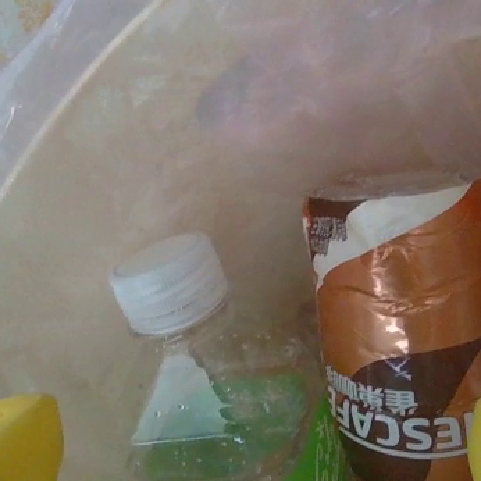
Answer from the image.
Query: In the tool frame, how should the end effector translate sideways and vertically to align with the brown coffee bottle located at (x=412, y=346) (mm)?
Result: Shift 40 millimeters right and 25 millimeters down.
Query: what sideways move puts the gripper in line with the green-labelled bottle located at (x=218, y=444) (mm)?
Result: Maybe 13 millimeters left.
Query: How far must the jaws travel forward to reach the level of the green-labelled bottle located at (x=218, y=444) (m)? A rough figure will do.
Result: 0.04 meters more.
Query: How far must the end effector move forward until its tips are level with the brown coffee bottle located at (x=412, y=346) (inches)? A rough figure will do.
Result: Looks like 2 inches.
